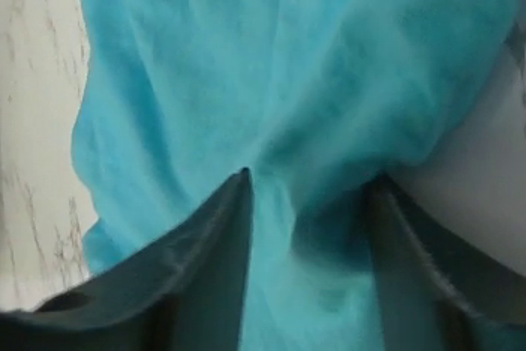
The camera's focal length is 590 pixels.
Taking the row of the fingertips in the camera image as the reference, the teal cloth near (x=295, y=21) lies above it.
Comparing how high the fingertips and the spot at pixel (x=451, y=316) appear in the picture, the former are higher.
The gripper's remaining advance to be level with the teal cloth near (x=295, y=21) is 4.0cm.
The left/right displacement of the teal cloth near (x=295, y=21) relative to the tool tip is 0.4cm to the left.
